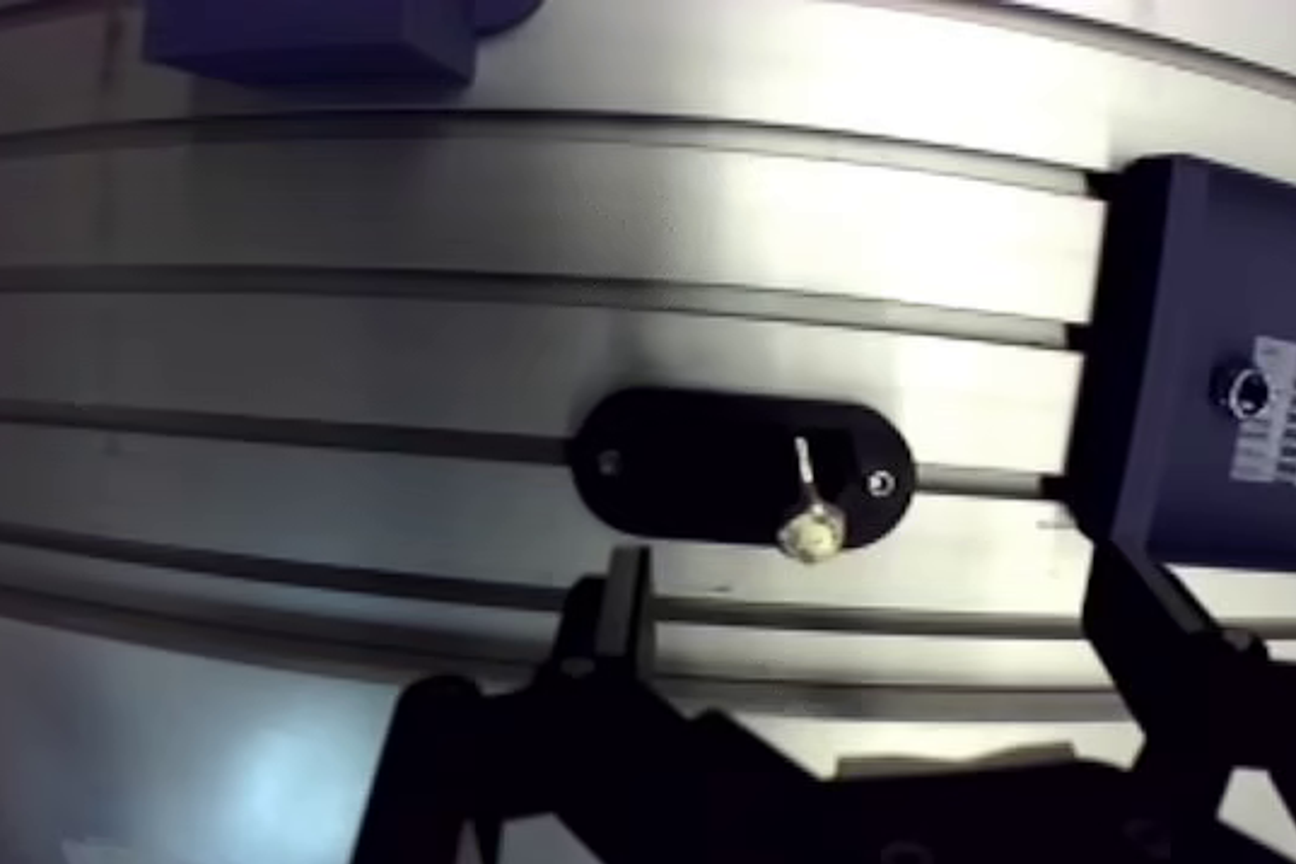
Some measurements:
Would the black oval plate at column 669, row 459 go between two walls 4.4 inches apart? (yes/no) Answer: Yes.
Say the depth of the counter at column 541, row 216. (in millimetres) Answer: 267
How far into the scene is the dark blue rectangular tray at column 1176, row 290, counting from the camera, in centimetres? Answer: 24.4
